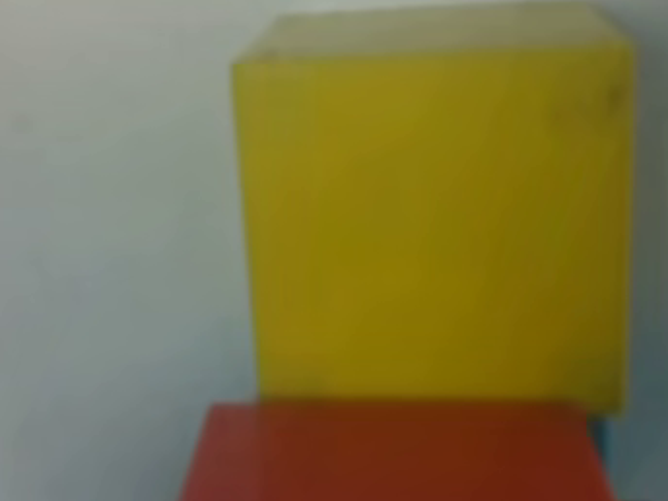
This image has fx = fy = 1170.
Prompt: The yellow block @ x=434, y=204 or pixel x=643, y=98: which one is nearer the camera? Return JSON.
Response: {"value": "yellow block @ x=434, y=204"}

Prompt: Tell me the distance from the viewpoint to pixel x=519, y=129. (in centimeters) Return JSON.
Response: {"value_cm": 12.1}

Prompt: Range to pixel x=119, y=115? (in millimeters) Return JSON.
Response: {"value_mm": 161}

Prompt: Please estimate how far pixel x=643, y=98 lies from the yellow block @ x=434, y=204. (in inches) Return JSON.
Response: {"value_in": 1.9}

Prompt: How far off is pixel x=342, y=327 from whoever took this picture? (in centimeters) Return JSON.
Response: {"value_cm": 12.8}

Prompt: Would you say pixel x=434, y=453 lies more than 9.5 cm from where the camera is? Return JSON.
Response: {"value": true}

